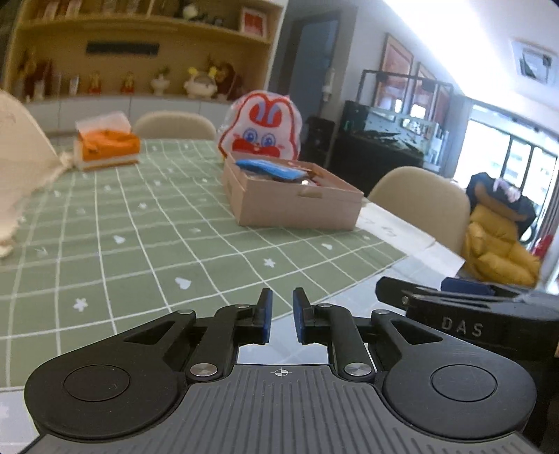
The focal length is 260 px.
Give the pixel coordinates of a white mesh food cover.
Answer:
(17, 164)

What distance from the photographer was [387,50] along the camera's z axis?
2.329m

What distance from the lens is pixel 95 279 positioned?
19.4 centimetres

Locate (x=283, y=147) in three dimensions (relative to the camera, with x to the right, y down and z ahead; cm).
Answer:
(0.9, -21.0, 63.8)

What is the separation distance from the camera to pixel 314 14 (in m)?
2.345

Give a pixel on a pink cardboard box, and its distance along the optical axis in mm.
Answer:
(297,206), 377 mm

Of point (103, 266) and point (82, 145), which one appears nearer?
point (103, 266)

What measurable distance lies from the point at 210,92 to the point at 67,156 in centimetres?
120.5

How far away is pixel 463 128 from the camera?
3531mm

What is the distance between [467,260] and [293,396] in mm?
2111

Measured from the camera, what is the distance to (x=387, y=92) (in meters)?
2.544

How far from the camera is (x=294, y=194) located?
367 mm

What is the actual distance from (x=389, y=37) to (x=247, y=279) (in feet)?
10.842

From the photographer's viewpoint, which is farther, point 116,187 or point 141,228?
point 116,187

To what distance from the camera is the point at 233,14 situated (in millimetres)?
1301

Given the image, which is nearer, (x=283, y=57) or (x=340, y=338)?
(x=340, y=338)

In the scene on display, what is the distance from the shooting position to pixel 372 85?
2.403 m

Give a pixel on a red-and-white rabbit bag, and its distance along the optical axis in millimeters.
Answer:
(262, 126), 612 millimeters

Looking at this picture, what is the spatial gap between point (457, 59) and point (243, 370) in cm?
434.2

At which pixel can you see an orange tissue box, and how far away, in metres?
(107, 147), 0.460 metres

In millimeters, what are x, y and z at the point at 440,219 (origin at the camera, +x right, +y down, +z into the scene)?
(508, -33, 720)

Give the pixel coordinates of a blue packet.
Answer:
(269, 167)
